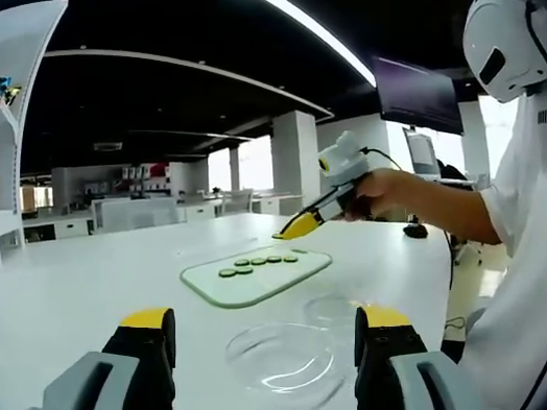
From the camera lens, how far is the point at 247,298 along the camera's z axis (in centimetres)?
30.1

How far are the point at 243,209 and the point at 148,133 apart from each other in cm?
357.4

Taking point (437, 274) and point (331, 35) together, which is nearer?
point (437, 274)

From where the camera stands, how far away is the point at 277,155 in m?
5.093

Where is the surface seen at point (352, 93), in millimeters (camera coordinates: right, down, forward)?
(1661, -2304, 3959)

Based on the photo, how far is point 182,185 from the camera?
5643mm

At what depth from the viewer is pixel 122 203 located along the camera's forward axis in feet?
3.184

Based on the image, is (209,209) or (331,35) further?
(209,209)

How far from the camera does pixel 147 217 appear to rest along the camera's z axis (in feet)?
3.498

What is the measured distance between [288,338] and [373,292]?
15.9cm

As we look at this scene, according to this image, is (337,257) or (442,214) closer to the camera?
(442,214)

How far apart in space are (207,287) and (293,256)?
21.3cm

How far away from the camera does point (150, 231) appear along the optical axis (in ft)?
2.990

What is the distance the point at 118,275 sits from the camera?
0.366 m

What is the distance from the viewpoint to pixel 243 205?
3.054 metres

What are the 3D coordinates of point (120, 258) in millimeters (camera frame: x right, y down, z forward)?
(-418, 149, 488)

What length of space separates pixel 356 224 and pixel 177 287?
2.354 feet

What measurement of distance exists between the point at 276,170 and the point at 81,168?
211.62 inches

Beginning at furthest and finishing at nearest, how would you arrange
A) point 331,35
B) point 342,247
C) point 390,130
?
1. point 390,130
2. point 331,35
3. point 342,247

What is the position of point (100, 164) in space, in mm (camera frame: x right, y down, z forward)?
(-4793, -1125, 4682)

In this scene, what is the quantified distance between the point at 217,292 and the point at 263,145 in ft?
18.981

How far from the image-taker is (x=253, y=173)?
5986 mm

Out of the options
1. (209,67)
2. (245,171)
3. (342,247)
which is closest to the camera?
(342,247)
